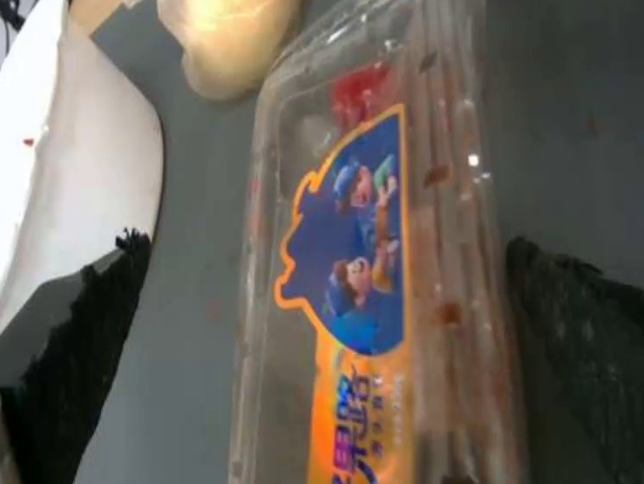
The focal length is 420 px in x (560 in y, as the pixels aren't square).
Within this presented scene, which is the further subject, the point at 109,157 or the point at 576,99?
the point at 109,157

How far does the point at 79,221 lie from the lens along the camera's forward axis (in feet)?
0.824

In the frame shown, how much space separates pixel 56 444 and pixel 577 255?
14.7 cm

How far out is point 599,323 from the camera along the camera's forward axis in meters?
0.090

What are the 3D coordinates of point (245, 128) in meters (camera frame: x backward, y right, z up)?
(-0.265, -0.049, 0.054)

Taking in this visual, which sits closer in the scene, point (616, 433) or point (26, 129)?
point (616, 433)

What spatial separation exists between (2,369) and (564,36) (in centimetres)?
18.1

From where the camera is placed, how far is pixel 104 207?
10.48 inches

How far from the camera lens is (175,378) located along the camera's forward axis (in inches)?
10.05

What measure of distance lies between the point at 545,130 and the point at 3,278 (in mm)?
261

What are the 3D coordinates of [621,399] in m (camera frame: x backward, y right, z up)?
(-0.085, 0.057, -0.023)

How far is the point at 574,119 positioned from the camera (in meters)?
0.149

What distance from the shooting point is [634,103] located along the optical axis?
5.46 inches

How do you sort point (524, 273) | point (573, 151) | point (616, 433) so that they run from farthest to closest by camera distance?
point (573, 151)
point (524, 273)
point (616, 433)

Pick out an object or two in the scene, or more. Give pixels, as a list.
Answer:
- tray (359, 285)

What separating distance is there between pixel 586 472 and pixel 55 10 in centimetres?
33.9

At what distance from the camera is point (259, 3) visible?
23.1 centimetres

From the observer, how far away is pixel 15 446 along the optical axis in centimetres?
6.9
